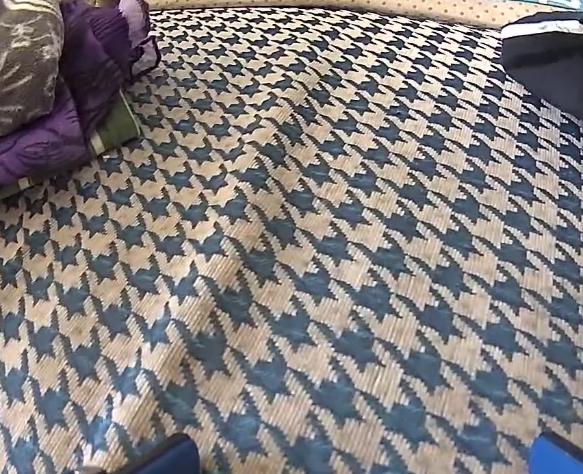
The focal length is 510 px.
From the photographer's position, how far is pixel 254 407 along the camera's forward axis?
0.533ft

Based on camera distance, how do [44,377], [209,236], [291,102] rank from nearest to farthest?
[44,377]
[209,236]
[291,102]

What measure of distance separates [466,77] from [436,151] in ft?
0.286

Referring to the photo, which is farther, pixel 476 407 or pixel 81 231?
pixel 81 231

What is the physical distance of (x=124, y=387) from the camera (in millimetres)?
169

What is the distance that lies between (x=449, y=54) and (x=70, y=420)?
0.317 m

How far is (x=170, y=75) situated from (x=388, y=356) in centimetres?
26.7

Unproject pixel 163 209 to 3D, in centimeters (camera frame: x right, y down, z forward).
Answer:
(-6.3, -1.5, 24.9)

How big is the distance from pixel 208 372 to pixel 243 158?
0.118m

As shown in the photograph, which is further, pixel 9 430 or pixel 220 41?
pixel 220 41

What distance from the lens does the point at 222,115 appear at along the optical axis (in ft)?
0.998

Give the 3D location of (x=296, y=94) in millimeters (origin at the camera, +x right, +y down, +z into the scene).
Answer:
(1, -85, 297)

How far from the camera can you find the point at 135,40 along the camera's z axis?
28.7cm

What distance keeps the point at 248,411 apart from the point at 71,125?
0.574 ft

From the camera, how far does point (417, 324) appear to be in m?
0.181

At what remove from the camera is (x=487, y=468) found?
137mm

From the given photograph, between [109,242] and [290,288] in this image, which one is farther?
[109,242]

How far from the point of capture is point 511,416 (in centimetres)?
14.8

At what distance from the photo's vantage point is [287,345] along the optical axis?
180 millimetres

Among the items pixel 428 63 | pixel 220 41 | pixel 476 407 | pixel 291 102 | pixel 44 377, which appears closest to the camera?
pixel 476 407

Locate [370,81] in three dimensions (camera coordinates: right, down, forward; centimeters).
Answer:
(4.7, -10.0, 31.2)

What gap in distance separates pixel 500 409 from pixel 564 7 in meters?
0.356

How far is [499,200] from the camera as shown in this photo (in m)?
0.226
